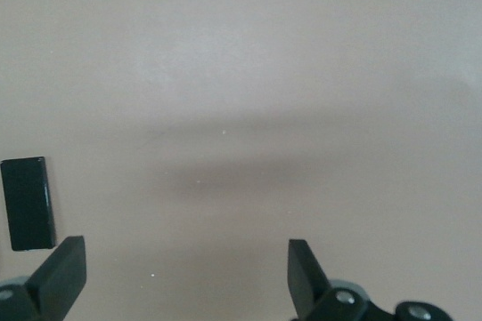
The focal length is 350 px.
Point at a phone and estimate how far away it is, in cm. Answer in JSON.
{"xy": [27, 203], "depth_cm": 57.3}
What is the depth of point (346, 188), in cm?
57.4
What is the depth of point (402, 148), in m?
0.566
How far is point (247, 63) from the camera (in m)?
0.552
